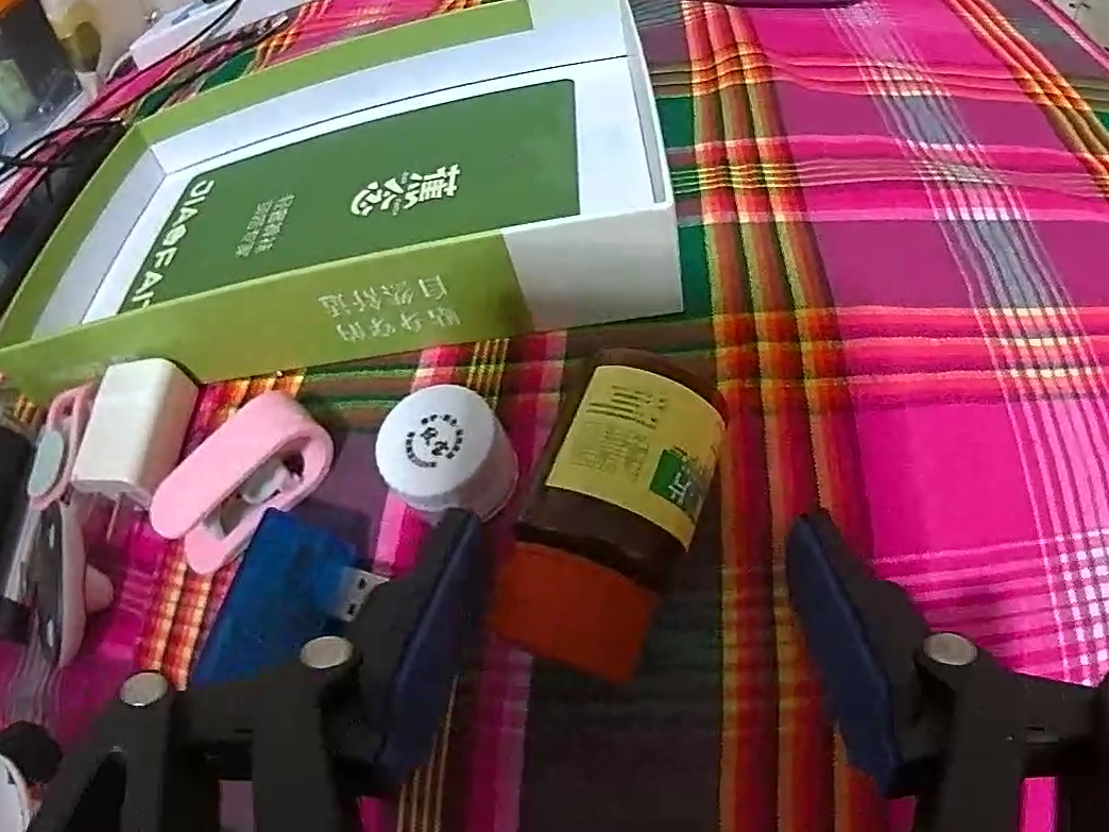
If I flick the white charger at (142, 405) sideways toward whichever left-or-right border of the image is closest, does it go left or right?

Left.

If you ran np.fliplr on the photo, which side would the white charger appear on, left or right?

Right.

